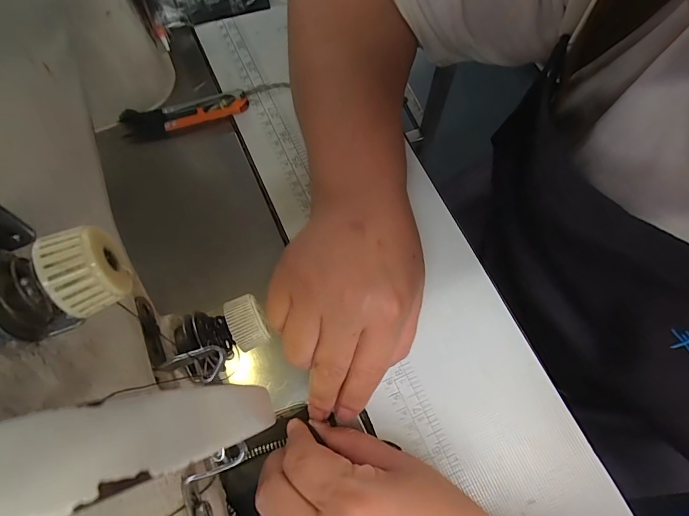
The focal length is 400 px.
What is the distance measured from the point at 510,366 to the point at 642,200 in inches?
4.99

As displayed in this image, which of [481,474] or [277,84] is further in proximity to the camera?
[277,84]

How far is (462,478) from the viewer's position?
242 millimetres

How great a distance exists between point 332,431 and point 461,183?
1.151ft

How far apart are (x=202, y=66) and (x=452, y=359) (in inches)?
12.44

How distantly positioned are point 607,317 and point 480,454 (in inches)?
4.92

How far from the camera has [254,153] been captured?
12.40 inches

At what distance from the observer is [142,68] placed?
0.991 feet

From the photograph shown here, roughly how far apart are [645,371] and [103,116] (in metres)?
0.426

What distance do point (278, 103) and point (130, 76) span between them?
11.0cm

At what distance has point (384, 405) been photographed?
0.256 metres

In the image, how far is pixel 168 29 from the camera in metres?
0.341

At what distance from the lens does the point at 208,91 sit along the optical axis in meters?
0.340

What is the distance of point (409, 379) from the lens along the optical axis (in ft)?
0.856

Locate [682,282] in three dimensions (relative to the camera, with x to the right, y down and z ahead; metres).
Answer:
(0.168, 0.012, 0.197)

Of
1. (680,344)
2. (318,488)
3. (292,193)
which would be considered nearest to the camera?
(318,488)

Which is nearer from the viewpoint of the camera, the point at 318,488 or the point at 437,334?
the point at 318,488

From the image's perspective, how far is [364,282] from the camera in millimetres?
206

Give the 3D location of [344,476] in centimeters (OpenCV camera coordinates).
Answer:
(0.0, 10.2, 18.4)

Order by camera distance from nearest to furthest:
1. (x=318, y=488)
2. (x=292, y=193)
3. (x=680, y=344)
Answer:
(x=318, y=488)
(x=680, y=344)
(x=292, y=193)

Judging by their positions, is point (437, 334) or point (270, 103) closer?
point (437, 334)

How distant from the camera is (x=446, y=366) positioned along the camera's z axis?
26.3 centimetres

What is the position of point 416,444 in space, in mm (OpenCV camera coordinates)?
(45, 117, 249)
